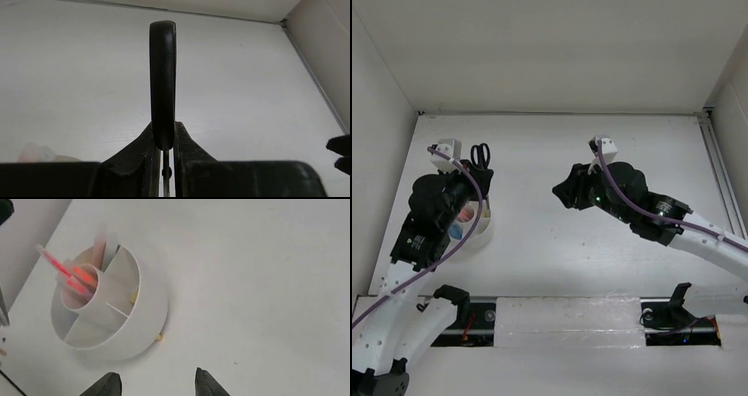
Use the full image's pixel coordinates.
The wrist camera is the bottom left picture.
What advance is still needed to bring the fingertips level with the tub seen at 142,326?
21.1 cm

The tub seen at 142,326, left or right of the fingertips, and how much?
Left by 2.8 cm

